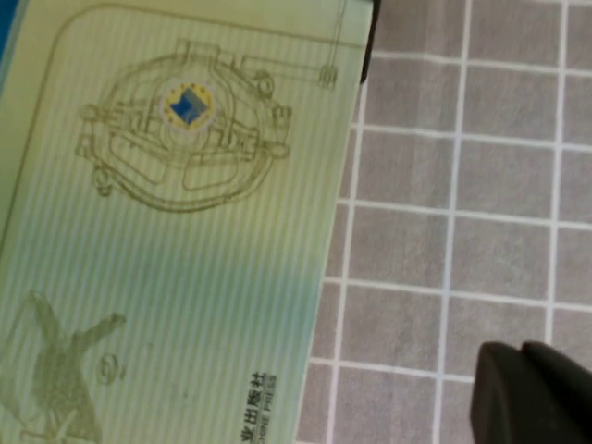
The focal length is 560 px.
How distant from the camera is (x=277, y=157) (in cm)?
17.7

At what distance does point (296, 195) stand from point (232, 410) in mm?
68

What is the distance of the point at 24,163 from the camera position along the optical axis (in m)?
0.18

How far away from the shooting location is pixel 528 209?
284 mm

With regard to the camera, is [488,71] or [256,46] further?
[488,71]

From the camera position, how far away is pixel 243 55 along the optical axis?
0.597 ft

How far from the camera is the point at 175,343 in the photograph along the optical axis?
17.0cm

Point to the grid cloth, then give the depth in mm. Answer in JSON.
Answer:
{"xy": [462, 185], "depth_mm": 285}

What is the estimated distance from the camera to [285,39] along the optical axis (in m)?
0.18

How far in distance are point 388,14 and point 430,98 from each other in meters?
0.05

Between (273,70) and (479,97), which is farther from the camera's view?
(479,97)

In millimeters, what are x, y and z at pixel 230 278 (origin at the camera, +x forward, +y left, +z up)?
(172, 19, -14)

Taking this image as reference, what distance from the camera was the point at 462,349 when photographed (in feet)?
0.90

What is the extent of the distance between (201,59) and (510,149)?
0.578 ft

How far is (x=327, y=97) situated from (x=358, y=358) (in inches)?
5.64

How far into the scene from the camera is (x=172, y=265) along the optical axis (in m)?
0.17

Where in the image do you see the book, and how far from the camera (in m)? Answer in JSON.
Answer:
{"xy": [186, 232], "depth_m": 0.174}

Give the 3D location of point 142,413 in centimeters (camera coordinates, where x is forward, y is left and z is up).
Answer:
(16.8, 4.5, -5.3)
